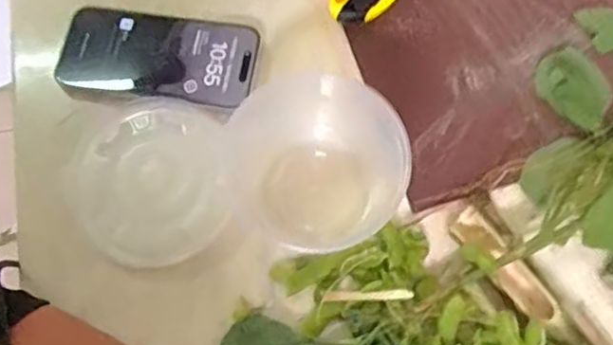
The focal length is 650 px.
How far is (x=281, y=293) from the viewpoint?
43.7cm

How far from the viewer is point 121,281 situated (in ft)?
1.44

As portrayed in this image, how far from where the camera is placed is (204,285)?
43.8 centimetres

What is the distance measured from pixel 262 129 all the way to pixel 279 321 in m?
0.13

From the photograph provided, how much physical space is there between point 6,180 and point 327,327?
1.24m

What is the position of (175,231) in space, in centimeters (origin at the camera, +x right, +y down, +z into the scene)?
(-9.0, 4.1, 44.4)

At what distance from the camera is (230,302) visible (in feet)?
1.43

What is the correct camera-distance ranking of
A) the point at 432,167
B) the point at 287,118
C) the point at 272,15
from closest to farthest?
the point at 287,118 < the point at 432,167 < the point at 272,15

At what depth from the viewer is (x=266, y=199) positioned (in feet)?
1.46

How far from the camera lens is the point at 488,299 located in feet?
1.39

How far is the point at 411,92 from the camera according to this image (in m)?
0.49

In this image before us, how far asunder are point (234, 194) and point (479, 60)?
0.21 m

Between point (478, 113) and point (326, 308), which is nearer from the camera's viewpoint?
point (326, 308)

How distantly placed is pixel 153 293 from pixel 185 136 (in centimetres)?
11.2

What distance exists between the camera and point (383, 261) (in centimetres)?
43.4

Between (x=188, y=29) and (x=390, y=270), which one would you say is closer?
(x=390, y=270)

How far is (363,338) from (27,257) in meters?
0.23

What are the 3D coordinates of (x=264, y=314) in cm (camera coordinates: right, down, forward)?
(-2.8, 9.5, 43.7)

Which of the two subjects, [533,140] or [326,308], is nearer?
[326,308]

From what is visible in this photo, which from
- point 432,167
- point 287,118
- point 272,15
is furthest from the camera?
point 272,15

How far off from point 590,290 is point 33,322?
35.6 centimetres

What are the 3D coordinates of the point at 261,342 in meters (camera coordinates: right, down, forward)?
(-0.029, 0.110, 0.422)

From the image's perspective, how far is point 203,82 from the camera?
477 millimetres
